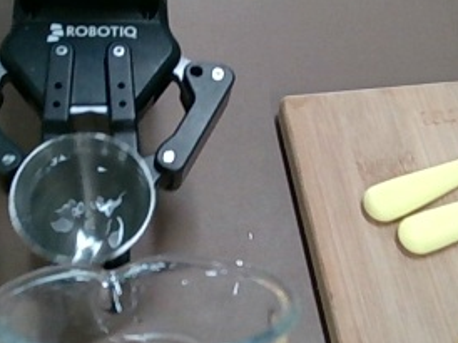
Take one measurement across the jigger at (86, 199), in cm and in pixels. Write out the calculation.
Real size ≈ 4.9 cm
Opposite edges: (9, 199), (156, 199)
Size in pixels = 156 - 9 = 147 px
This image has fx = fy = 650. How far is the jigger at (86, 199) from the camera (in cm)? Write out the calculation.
Depth = focal length · real size / size in pixels = 650 · 4.9 / 147 = 21.7 cm
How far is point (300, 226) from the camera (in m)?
0.378
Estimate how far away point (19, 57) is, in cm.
25.2
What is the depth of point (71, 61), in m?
0.250
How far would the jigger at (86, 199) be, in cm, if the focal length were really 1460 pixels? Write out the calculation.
Depth = focal length · real size / size in pixels = 1460 · 4.9 / 147 = 48.7 cm
